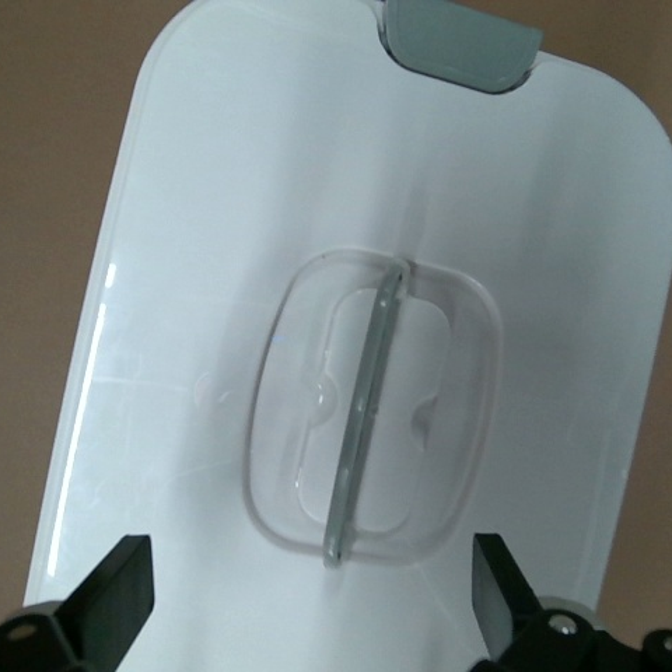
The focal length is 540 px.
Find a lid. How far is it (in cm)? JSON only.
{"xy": [216, 210], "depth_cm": 20.5}
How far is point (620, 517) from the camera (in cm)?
26.0
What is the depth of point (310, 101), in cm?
20.6
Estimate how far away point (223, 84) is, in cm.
20.2
